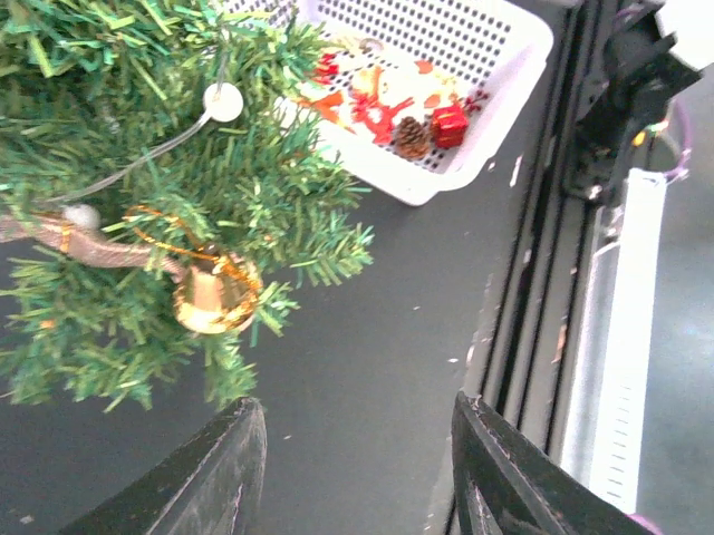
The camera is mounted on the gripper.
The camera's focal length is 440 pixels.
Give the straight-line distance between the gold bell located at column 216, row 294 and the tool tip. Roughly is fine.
10 cm
